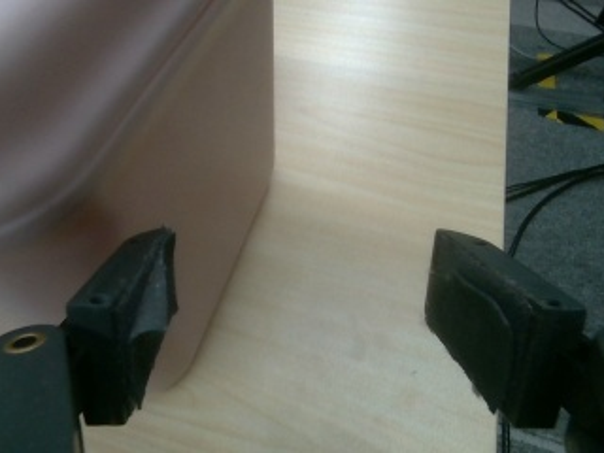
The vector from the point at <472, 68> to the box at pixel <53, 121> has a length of 30 cm.
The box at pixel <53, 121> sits 8 cm from the camera.
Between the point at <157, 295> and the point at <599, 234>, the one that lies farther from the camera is the point at <599, 234>.
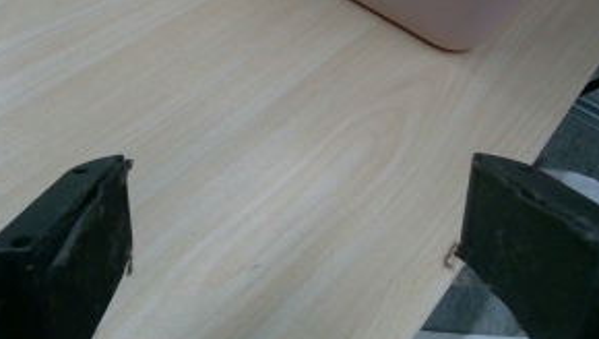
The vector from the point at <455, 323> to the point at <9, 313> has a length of 23 cm.
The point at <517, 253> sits 9 cm from the camera.
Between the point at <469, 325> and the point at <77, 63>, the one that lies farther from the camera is the point at <469, 325>.
